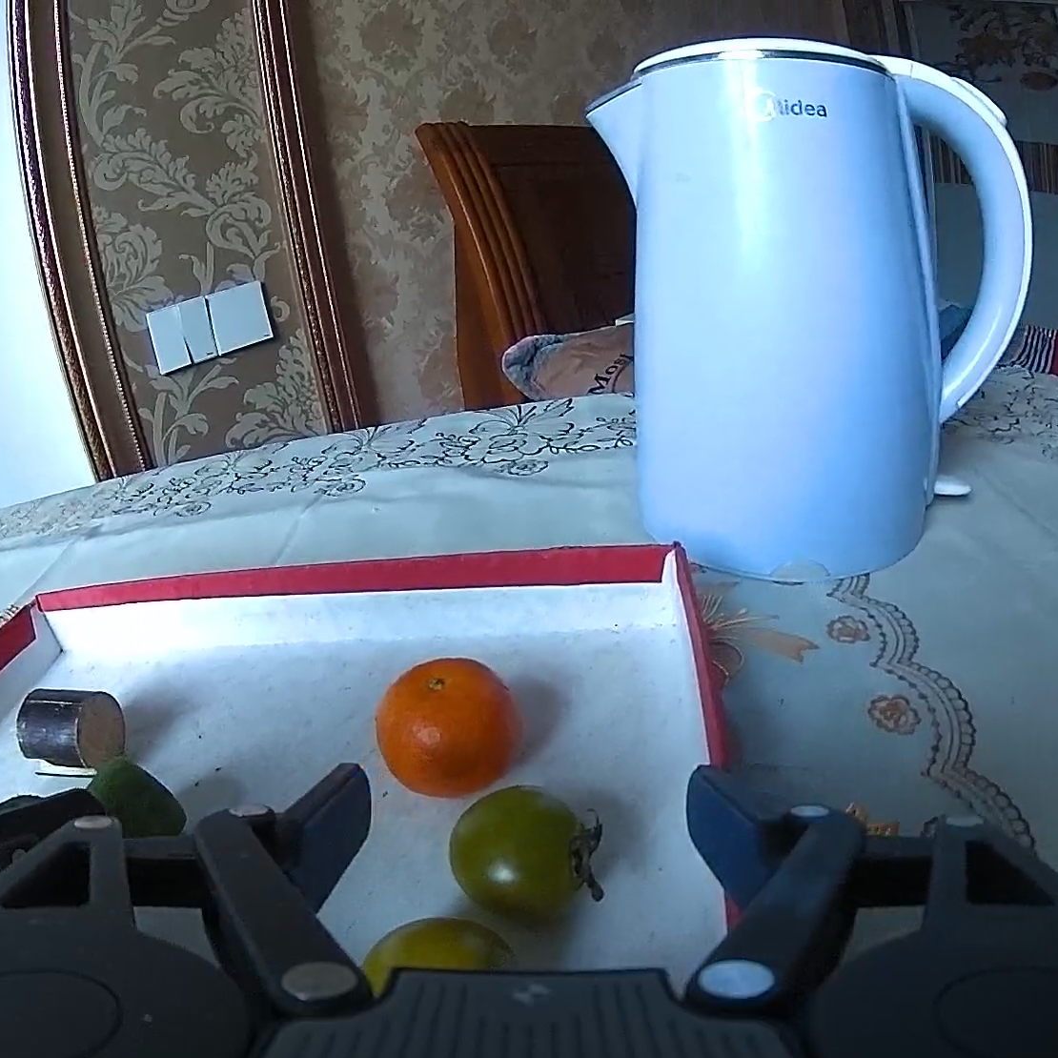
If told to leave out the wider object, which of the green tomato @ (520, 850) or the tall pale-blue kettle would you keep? The green tomato
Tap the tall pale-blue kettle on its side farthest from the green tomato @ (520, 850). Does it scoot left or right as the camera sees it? Left
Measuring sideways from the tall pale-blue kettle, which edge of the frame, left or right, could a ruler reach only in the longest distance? Left
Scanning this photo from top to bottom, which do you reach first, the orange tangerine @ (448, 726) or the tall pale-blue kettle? The tall pale-blue kettle
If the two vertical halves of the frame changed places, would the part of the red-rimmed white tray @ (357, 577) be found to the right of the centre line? Yes
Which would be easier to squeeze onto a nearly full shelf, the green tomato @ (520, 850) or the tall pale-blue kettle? The green tomato
